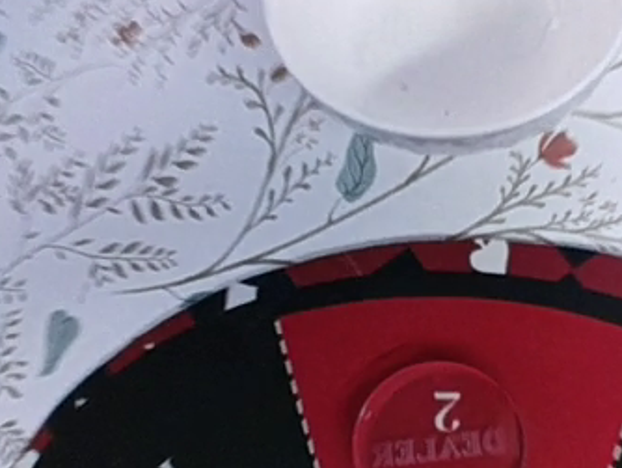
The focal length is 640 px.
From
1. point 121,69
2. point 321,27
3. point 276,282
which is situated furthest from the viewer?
point 121,69

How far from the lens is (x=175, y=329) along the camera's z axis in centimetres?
24.5

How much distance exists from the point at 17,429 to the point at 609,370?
250 millimetres

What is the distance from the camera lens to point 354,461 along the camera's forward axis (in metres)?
0.216

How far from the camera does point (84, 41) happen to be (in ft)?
0.959

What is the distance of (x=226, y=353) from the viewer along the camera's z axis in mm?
238

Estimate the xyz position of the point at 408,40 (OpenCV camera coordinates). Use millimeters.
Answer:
(34, -71, 222)

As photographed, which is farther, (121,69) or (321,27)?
(121,69)

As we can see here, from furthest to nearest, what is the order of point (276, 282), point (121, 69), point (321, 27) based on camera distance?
point (121, 69) > point (276, 282) > point (321, 27)

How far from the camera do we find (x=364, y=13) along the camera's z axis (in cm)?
21.7

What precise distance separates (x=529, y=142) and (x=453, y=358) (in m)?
0.085

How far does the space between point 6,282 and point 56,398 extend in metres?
0.061

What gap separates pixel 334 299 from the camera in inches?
9.08

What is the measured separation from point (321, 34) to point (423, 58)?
42mm

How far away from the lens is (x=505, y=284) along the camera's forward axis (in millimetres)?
215

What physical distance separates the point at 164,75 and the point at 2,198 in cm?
9.9

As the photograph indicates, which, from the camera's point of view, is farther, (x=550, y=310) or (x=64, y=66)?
(x=64, y=66)

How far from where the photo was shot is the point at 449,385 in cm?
21.2

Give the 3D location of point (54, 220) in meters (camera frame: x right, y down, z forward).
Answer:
(-0.117, -0.008, 0.274)

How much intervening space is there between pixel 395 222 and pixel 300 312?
0.158 feet

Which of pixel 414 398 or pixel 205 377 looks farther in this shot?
pixel 205 377

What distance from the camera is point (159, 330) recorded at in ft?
0.810

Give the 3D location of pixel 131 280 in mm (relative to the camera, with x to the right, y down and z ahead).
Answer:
(-75, 18, 257)
